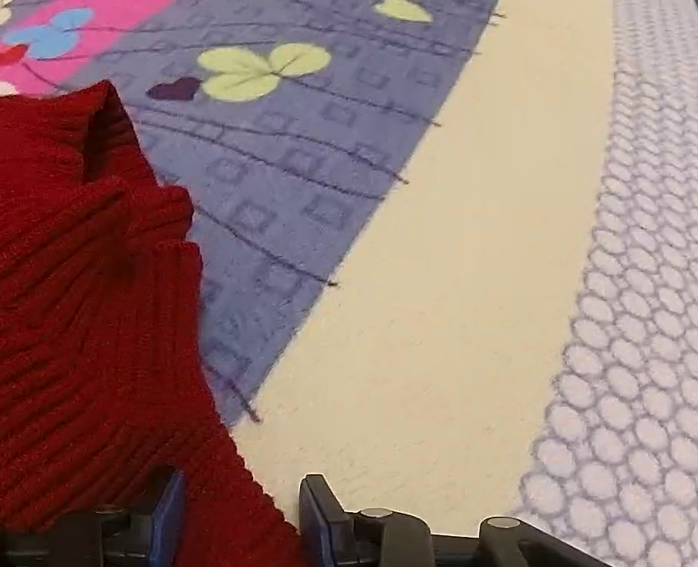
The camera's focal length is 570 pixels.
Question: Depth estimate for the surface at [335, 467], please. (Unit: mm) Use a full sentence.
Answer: The depth of the surface at [335, 467] is 189 mm.

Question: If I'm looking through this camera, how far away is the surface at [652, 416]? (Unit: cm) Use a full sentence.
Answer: Looking through the camera, the surface at [652, 416] is about 21.4 cm away.

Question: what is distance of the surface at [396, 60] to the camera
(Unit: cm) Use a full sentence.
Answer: The camera is separated from the surface at [396, 60] by 34.8 cm.

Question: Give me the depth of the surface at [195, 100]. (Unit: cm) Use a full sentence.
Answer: Measured from the camera, the surface at [195, 100] is 30.7 cm away.

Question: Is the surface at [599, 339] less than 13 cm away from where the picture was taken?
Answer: no

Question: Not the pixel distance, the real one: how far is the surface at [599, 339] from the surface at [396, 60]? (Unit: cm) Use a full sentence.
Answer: The distance separating the surface at [599, 339] and the surface at [396, 60] is roughly 21.2 cm.

